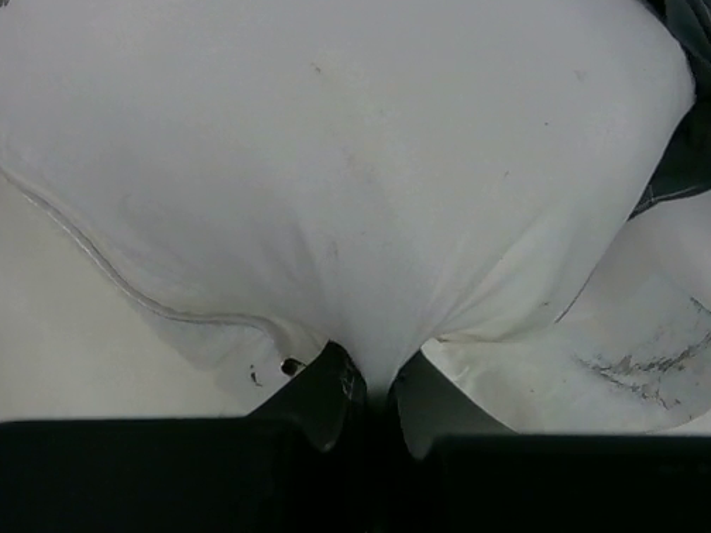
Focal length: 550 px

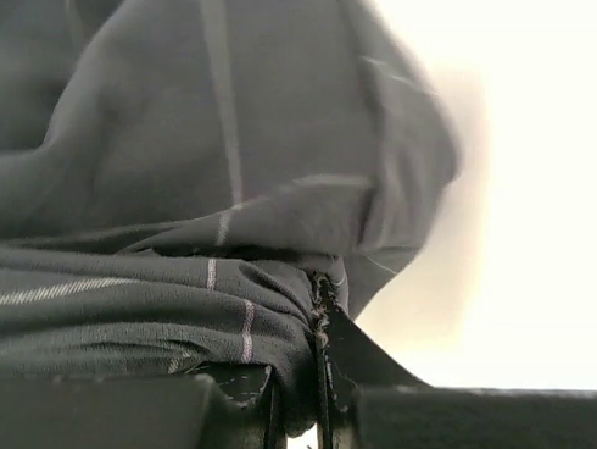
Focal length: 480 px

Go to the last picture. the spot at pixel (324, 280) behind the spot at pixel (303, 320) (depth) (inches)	1.0
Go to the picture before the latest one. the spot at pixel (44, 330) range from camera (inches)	19.2
